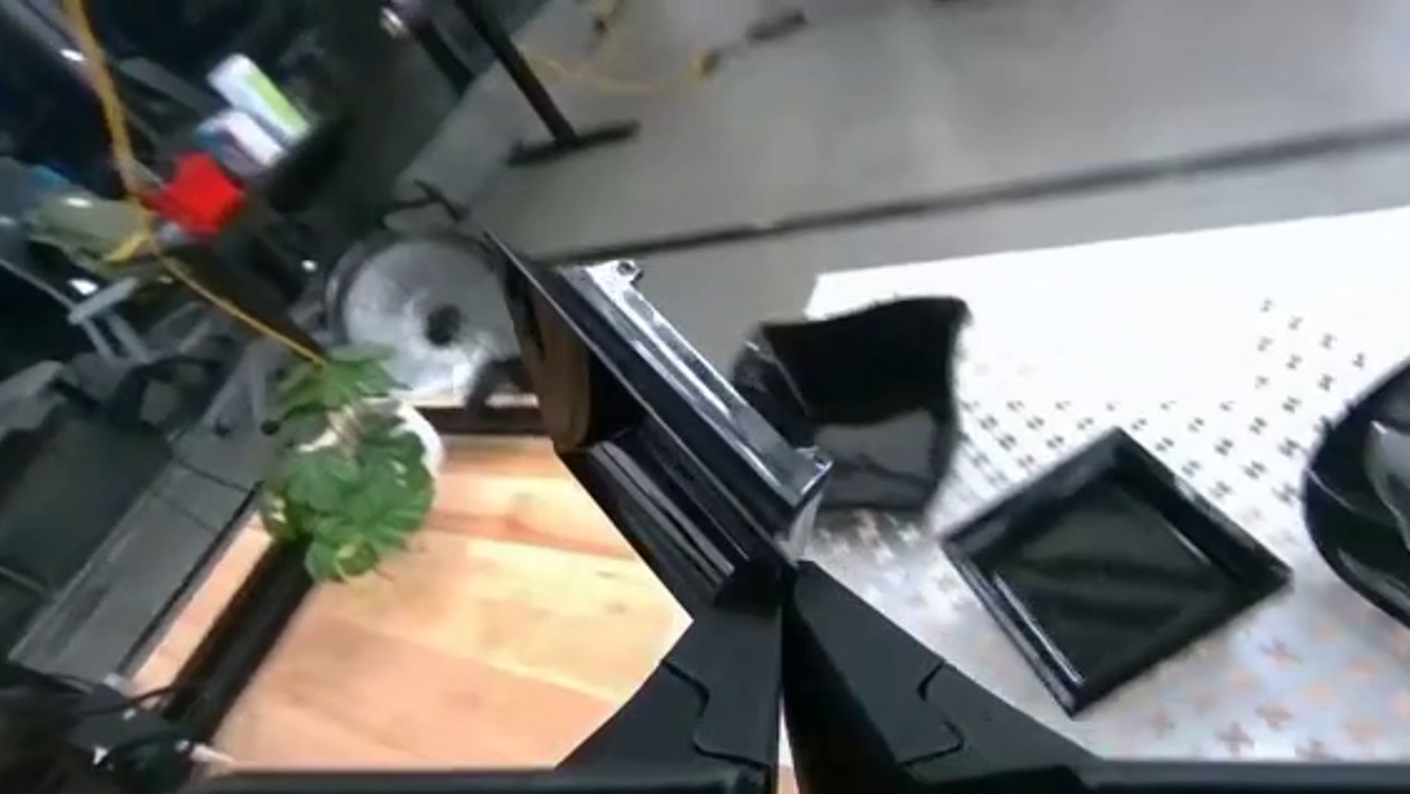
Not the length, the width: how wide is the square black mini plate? approx. 2.5 in
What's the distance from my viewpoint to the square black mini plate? approx. 8.7 in
